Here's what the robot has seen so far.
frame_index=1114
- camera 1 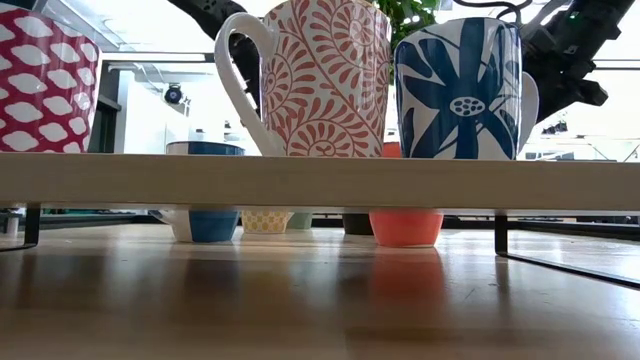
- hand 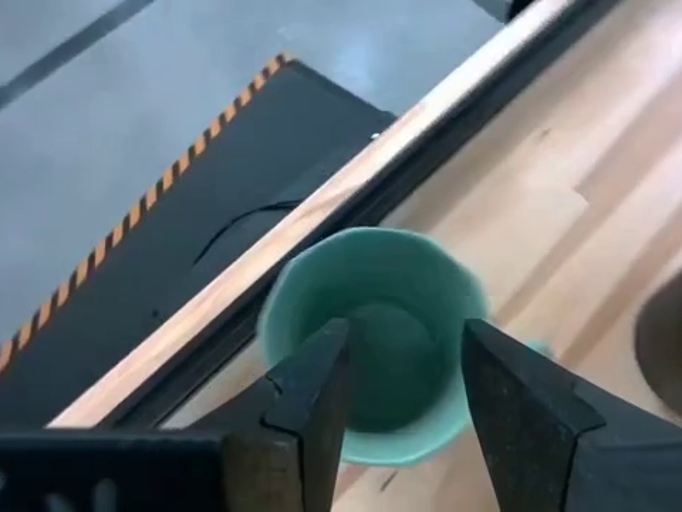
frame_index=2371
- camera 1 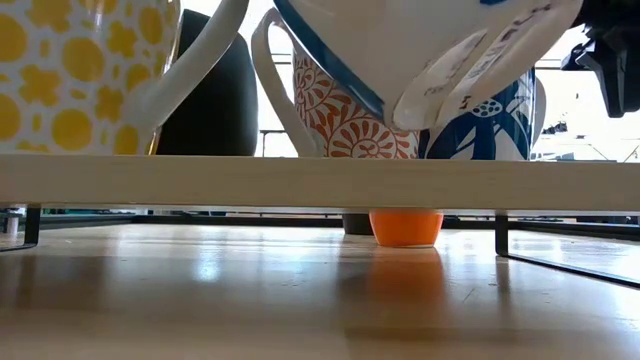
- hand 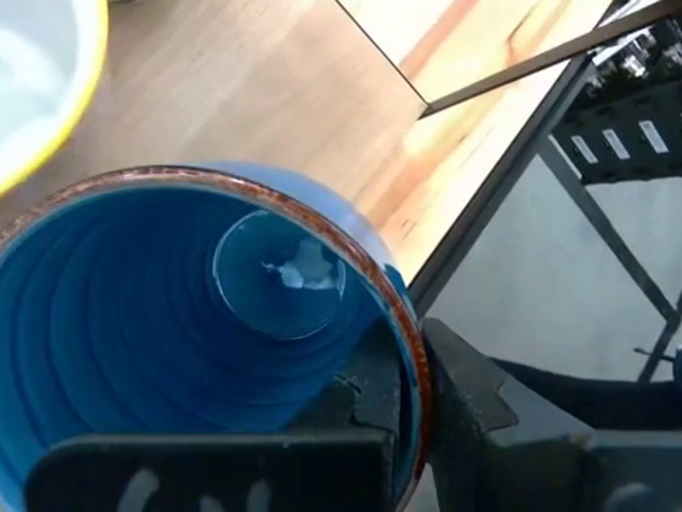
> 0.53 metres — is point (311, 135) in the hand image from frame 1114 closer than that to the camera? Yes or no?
no
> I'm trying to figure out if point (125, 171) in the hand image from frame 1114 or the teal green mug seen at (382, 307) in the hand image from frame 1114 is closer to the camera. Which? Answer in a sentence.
That would be the teal green mug seen at (382, 307) in the hand image from frame 1114.
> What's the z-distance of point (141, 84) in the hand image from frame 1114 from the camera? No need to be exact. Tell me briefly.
Approximately 1.4 metres.
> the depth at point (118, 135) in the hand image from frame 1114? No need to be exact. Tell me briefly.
Approximately 1.4 metres.
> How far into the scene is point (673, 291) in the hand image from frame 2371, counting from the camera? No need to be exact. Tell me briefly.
Roughly 1.7 metres.
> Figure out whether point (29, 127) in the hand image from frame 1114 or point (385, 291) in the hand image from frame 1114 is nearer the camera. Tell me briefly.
Should be point (385, 291) in the hand image from frame 1114.
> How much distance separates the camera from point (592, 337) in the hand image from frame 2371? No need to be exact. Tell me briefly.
Roughly 1.5 metres from the viewpoint.
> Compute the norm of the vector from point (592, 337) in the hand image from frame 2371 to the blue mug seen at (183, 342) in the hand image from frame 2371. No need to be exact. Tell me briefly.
I get 1.7 metres.
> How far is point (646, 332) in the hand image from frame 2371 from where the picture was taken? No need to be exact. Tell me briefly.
1.6 metres from the camera.
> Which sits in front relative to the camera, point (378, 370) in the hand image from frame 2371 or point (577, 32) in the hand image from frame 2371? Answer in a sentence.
That would be point (378, 370) in the hand image from frame 2371.
